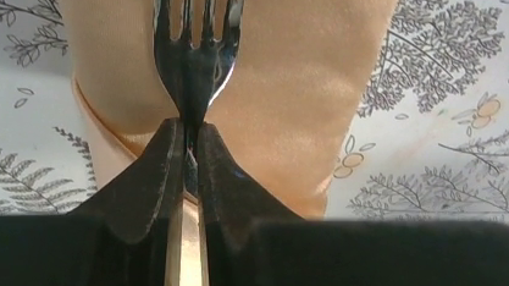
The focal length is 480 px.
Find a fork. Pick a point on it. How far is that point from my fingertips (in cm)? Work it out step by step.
Where the fingertips would meet: at (189, 132), depth ≈ 14.9 cm
Fork: at (194, 72), depth ≈ 13.2 cm
Ahead = object depth - fingertip depth = 13.2 - 14.9 = -1.7 cm
Right of the fingertips ≈ 0.1 cm
Down from the fingertips ≈ -1.8 cm
Distance = √(ahead² + right² + down²) = √((-1.7)² + 0.1² + (-1.8)²) = 2.5 cm
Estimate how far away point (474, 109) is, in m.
0.200
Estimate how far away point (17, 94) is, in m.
0.155
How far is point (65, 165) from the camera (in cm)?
17.9
